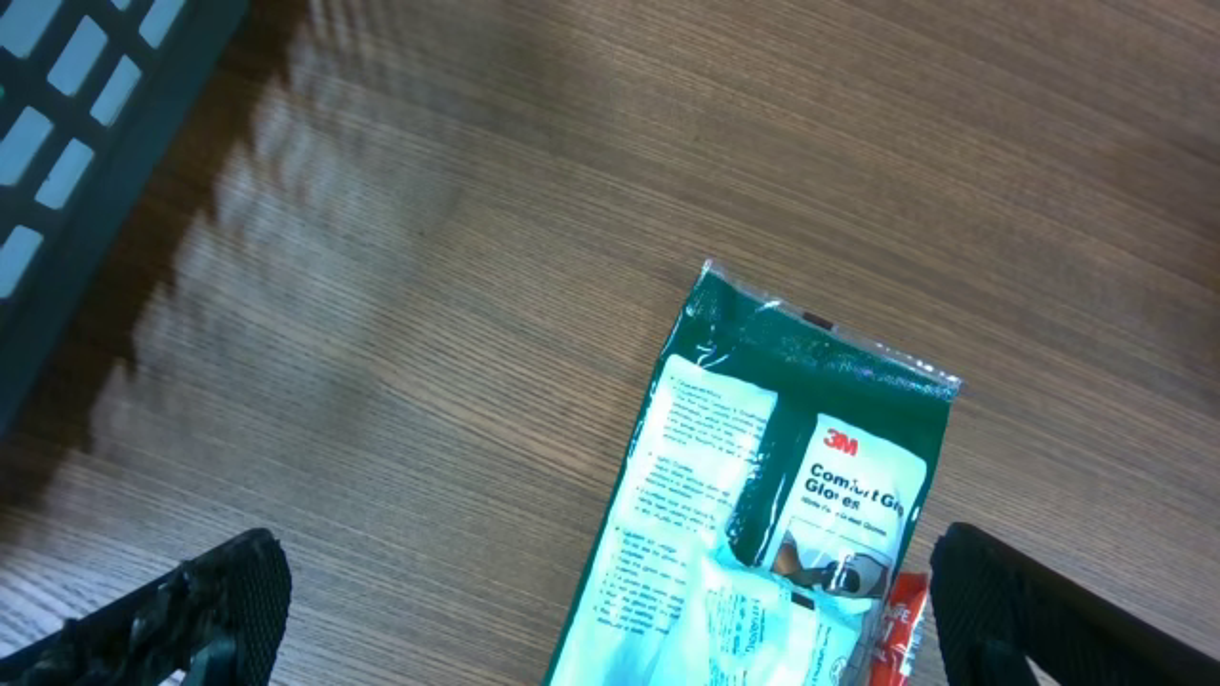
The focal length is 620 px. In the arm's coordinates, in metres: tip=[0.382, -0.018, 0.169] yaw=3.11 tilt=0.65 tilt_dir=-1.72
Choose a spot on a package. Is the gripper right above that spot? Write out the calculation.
Package: at (772, 486)
Where the gripper would land: (572, 499)
Offset right in the image ≈ 0.086 m
Offset up in the image ≈ 0.007 m
Image right, in the arm's axes = (cos(yaw), sin(yaw)) = (cos(3.11), sin(3.11)) = (-1.000, 0.032)
Image up, in the arm's axes = (-sin(yaw), cos(yaw)) = (-0.032, -1.000)
Move = offset right * image right + offset up * image up = 0.086 * (-1.000, 0.032) + 0.007 * (-0.032, -1.000) = (-0.086, -0.004) m
Target = tip + move = (0.382, -0.018) + (-0.086, -0.004) = (0.296, -0.022) m
Length of the move = sqrt((-0.086)^2 + (-0.004)^2) = 0.086 m
Lined up (within 0.02 m)? 0.086 >= 0.02, so no
